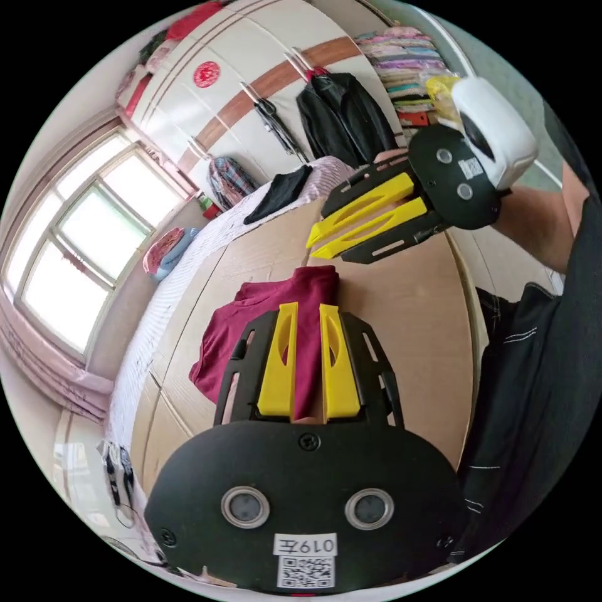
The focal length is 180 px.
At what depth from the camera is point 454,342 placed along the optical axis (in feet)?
0.63

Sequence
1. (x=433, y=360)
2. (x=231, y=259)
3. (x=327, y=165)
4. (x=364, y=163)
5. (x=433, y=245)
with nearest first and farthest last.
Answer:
(x=433, y=360) < (x=433, y=245) < (x=231, y=259) < (x=327, y=165) < (x=364, y=163)

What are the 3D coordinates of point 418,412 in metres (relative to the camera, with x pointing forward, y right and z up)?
(0.177, 0.149, -0.140)

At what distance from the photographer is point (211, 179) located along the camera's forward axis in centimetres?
228.4

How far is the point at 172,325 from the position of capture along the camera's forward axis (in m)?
0.85

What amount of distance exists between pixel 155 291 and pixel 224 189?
79.94 inches

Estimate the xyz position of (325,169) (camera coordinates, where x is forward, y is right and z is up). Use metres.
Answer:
(0.996, 0.140, 0.942)

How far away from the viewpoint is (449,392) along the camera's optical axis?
0.545 feet

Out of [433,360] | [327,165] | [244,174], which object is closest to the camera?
[433,360]

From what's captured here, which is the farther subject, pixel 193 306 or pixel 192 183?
pixel 192 183

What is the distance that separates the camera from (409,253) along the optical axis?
11.61 inches

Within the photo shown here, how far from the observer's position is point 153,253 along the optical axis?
2.03 m

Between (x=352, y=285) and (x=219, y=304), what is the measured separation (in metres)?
0.47

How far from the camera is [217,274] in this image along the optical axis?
0.76 metres

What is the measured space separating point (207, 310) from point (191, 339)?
0.444 ft

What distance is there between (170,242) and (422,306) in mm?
3180

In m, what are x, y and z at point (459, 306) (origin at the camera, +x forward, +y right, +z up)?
(0.207, 0.237, 0.000)

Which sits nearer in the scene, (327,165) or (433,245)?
(433,245)

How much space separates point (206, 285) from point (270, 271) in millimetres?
476

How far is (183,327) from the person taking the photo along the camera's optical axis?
727 millimetres

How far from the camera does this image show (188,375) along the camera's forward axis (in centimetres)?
50.2

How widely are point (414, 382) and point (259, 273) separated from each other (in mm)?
482

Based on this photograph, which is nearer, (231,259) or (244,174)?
(231,259)
